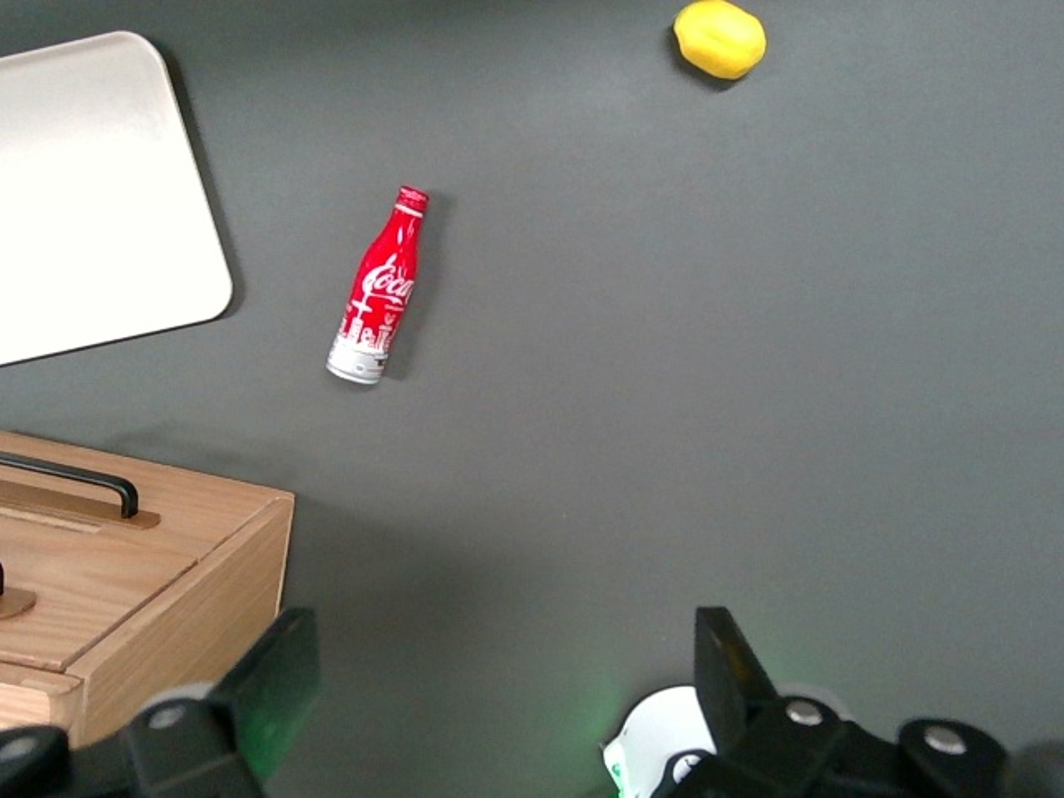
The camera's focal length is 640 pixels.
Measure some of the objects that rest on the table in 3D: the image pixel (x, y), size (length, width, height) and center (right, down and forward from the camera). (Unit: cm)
- red coca-cola bottle: [384, 280], [18.4, 5.2, 5.3], [-13.8, -10.8, 61.4] cm

